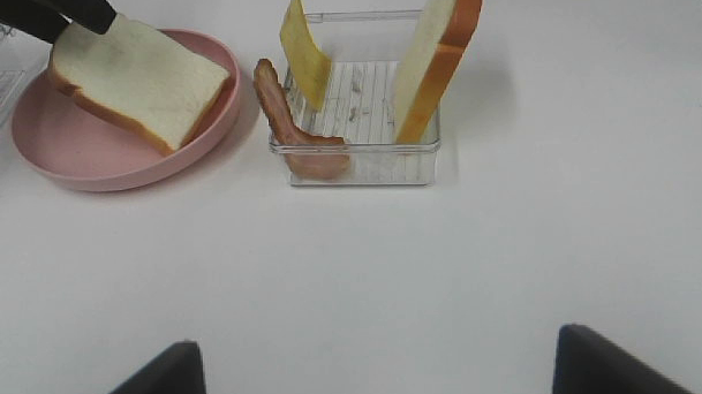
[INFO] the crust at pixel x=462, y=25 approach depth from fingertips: 33cm
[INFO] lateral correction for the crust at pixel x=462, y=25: Right
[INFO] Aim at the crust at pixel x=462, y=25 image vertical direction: Up
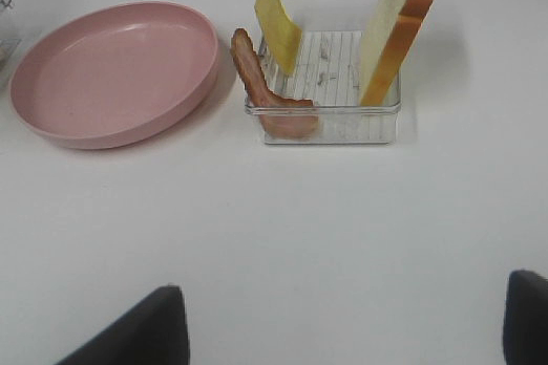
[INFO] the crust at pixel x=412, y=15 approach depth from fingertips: 33cm
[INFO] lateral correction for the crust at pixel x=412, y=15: Right
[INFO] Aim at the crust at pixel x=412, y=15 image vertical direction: Up
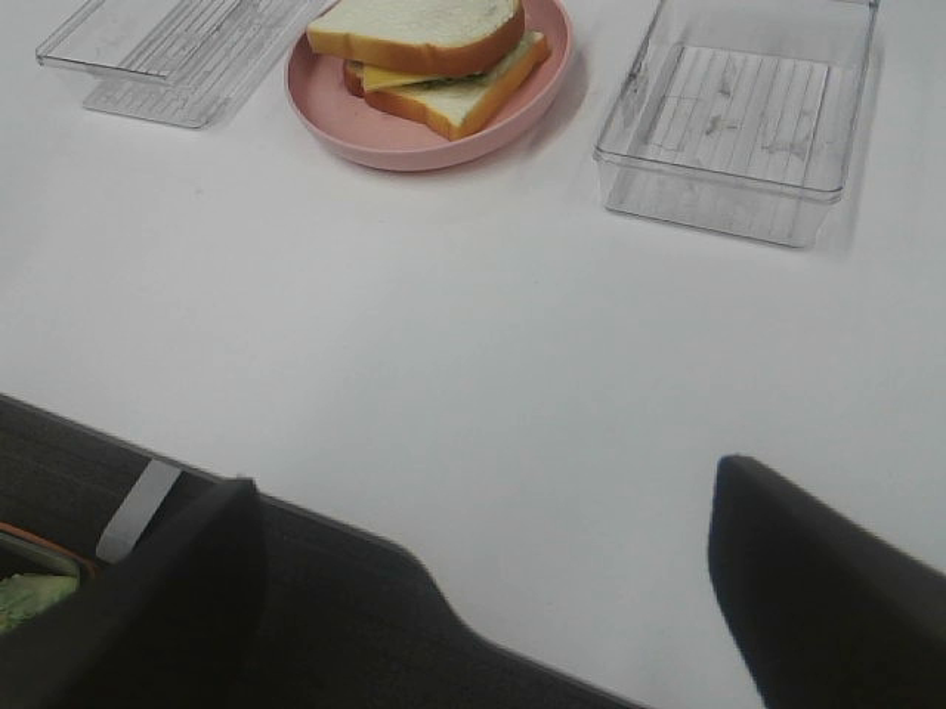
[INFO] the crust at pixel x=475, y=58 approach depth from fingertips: 41cm
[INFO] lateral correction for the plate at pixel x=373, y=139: Left
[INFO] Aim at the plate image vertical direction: Up
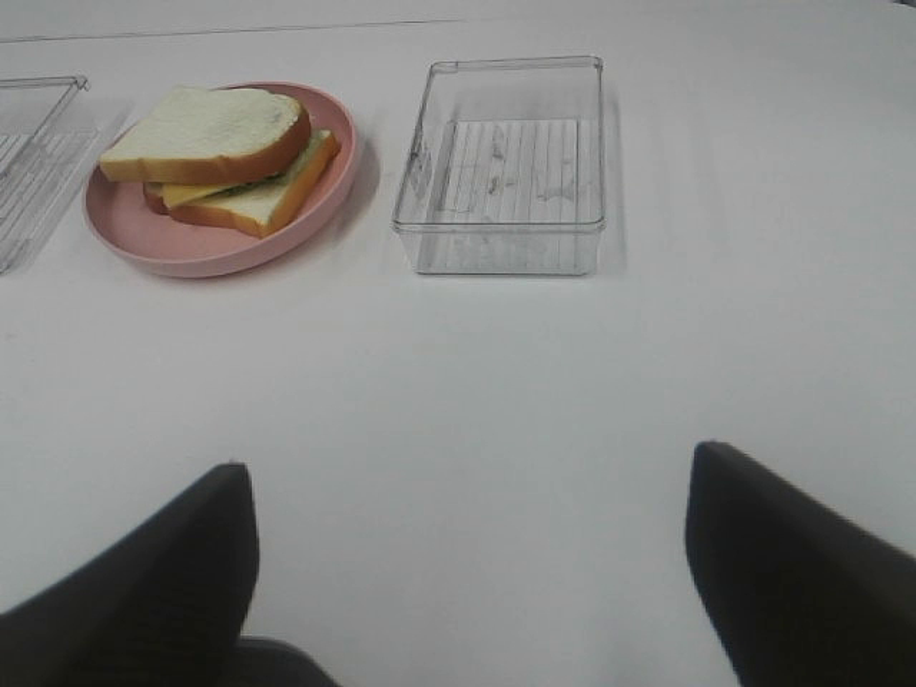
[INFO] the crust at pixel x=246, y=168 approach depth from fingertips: 40cm
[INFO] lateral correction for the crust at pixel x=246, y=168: Left
